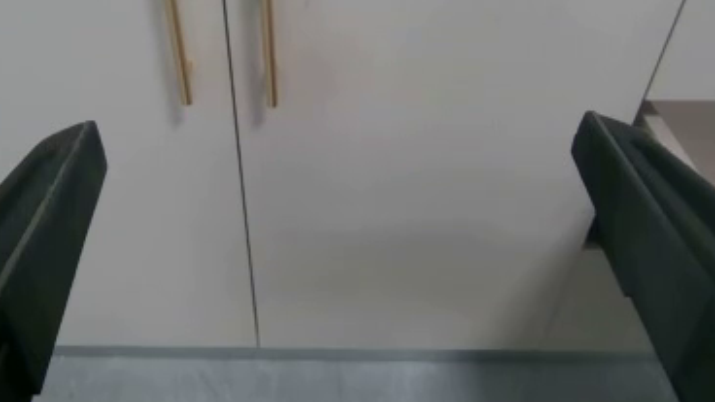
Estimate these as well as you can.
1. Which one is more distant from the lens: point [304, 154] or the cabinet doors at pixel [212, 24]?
point [304, 154]
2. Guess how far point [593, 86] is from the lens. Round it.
60 centimeters
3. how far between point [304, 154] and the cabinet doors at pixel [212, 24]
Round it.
17 centimeters
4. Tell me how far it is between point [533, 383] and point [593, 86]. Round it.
53 centimeters
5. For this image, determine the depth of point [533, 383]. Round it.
98 centimeters
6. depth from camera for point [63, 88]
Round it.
56 centimeters
